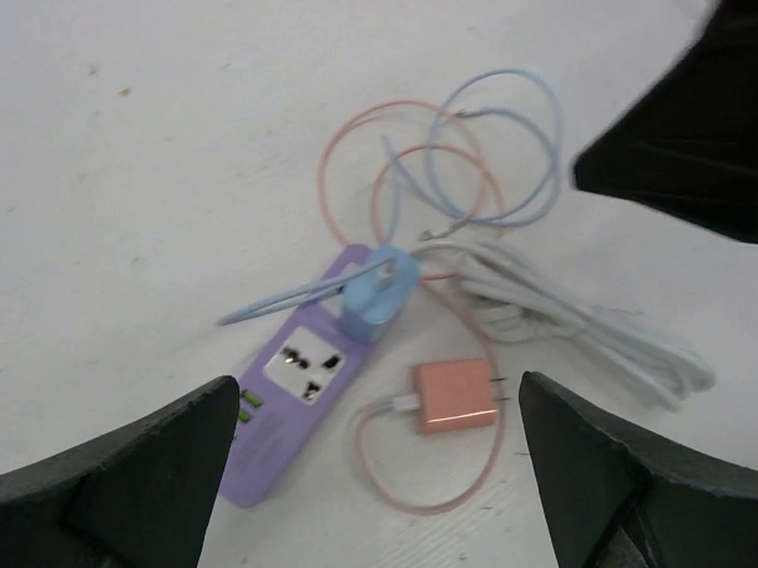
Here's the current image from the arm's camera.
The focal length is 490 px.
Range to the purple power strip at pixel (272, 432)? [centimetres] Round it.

26

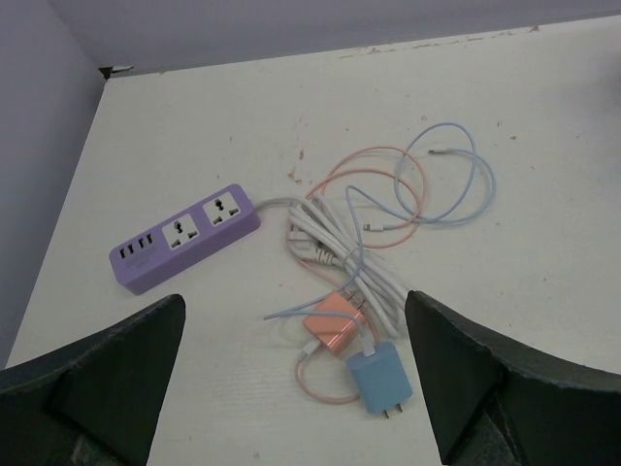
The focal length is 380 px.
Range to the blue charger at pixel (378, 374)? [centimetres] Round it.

30

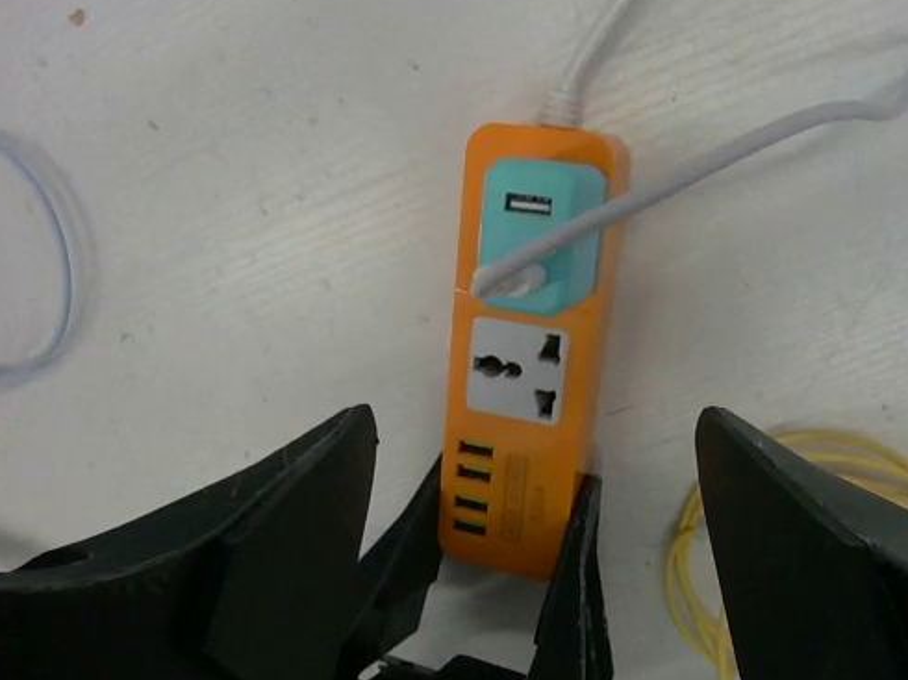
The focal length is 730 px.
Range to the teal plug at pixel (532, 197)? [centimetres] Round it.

21

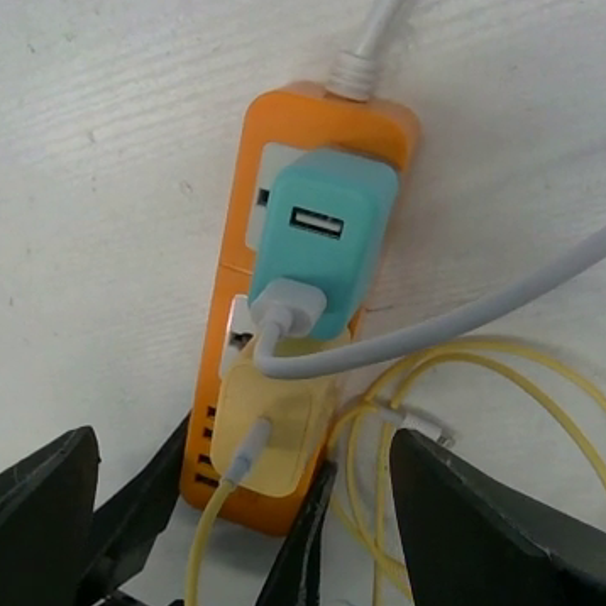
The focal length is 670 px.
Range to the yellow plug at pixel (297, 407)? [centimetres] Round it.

18

